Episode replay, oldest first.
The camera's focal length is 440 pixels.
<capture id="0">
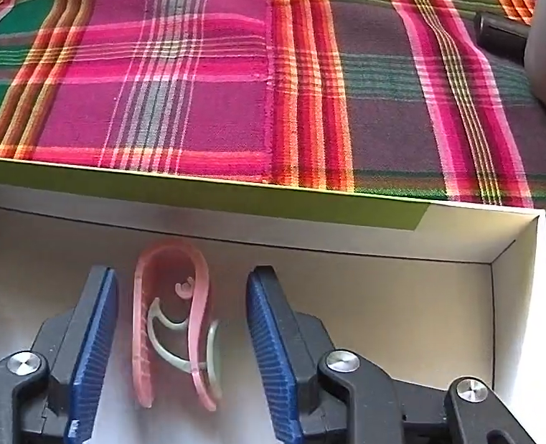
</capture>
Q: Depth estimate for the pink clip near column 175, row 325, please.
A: 12.0 cm
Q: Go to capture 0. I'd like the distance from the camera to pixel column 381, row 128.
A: 17.1 cm
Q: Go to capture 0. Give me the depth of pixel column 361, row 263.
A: 14.2 cm
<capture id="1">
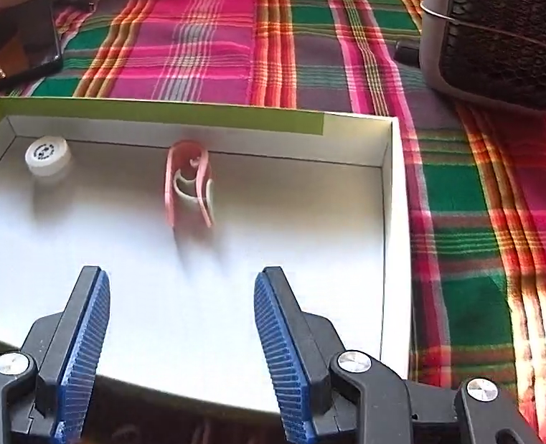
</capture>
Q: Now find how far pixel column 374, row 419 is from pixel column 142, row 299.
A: 14.6 cm
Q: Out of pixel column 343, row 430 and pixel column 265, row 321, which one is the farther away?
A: pixel column 265, row 321
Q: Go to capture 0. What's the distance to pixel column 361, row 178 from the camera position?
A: 16.1 cm
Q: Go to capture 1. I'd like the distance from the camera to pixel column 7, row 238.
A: 21.0 cm
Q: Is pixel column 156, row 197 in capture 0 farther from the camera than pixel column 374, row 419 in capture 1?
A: yes
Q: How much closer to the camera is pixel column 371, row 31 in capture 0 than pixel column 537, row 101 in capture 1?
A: 5.2 cm
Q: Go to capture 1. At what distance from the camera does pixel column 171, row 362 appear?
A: 17.8 cm
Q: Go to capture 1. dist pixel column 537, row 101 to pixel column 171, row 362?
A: 26.9 cm
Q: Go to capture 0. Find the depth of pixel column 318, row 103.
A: 17.7 cm
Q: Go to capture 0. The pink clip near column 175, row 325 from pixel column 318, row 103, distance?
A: 10.6 cm
